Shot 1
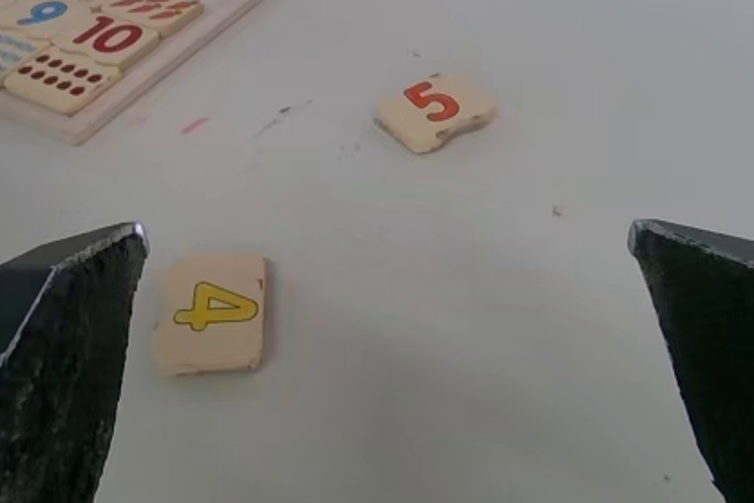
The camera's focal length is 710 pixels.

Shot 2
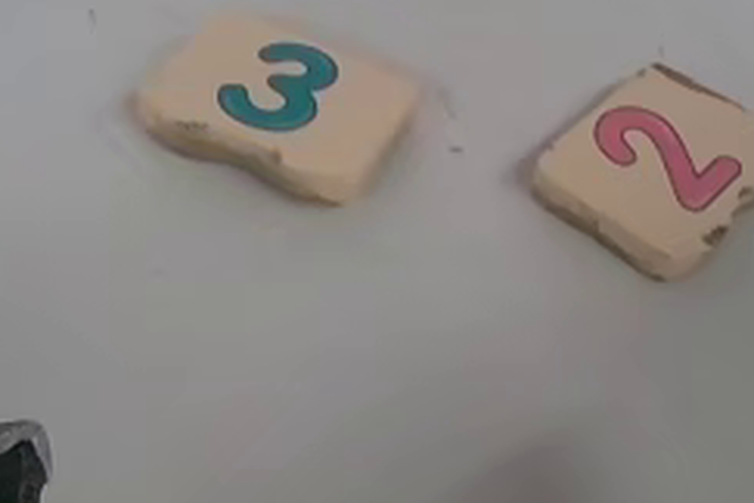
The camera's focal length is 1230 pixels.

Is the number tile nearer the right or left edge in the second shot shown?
Right.
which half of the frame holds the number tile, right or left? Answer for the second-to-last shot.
Left.
